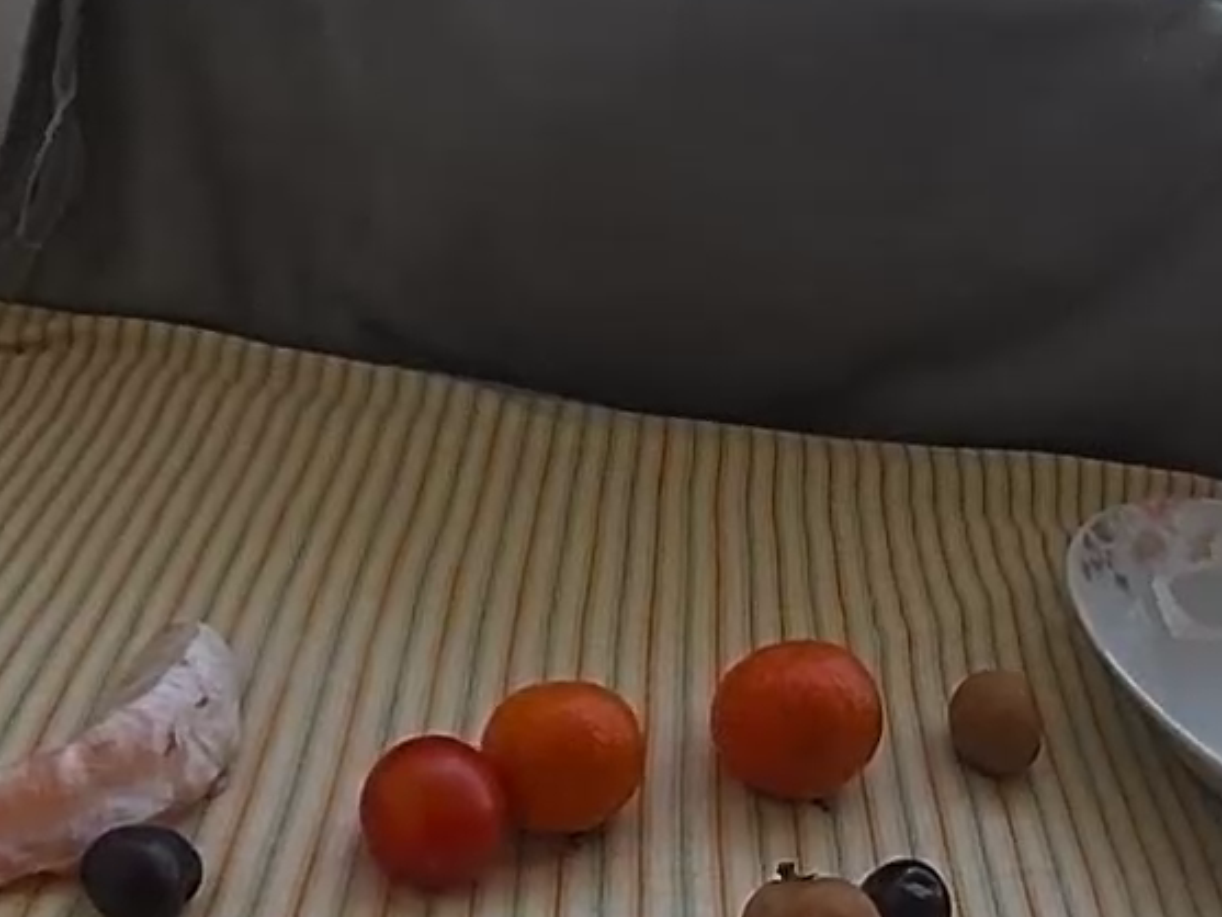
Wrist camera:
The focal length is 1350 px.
[request] If the camera image were flipped horizontally, on which side of the red tomato at column 431, row 795 would the peeled segment appear, left or right?
[reply] Right
[request] Is it accurate to tell a viewer of this photo that the peeled segment sits on the right side of the red tomato at column 431, row 795?
[reply] No
